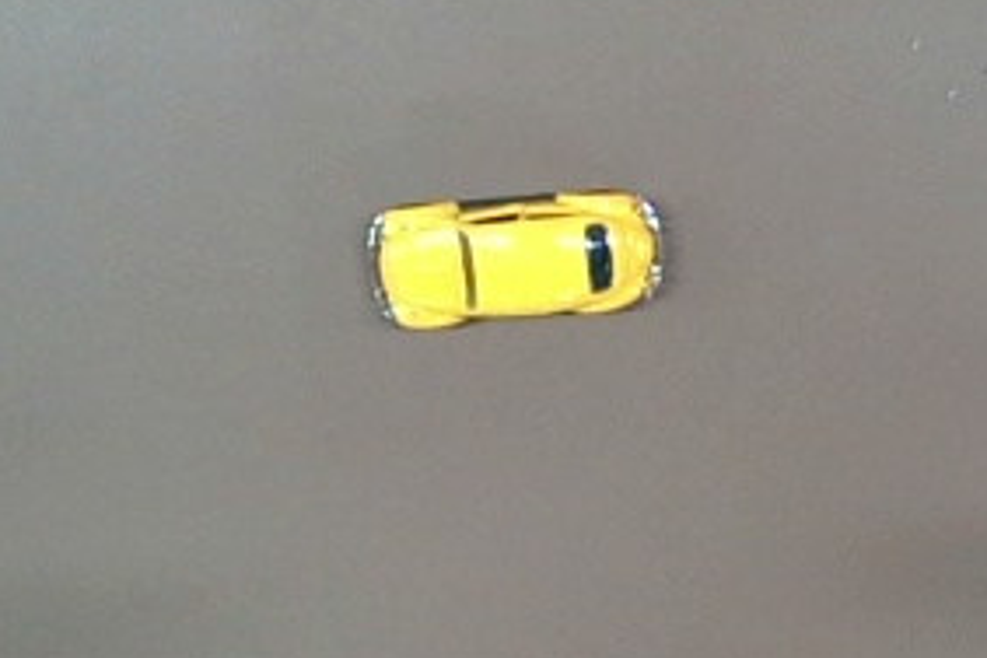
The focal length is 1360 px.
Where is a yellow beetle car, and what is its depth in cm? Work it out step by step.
Pixel: (582, 250)
Endpoints: (374, 270), (663, 244)
Apparent size = sqrt((663 - 374)^2 + (270 - 244)^2) = 290 px
Physical size: about 11.1 cm
Distance from the camera = focal length * physical size / apparent size = 1360 * 11.1 / 290 = 52.1 cm
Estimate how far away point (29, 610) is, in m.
0.573
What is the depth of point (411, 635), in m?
0.577
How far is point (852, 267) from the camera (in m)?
0.541
